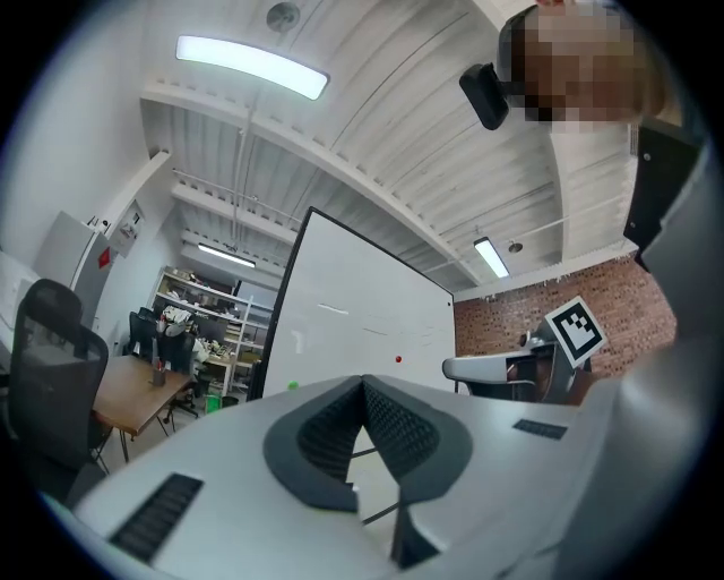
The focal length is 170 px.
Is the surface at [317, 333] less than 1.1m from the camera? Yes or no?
Yes.

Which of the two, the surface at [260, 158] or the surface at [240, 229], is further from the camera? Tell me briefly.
It's the surface at [240, 229].

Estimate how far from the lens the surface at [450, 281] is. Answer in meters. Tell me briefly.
The depth is 4.27m.

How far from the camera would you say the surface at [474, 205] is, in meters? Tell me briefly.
Somewhere near 2.12m.

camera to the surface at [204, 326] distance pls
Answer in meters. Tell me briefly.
It's 2.78m away.

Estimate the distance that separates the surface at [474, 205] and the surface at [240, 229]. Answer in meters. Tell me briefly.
I'd say 4.39m.

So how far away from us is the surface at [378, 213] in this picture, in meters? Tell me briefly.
2.55m from the camera.

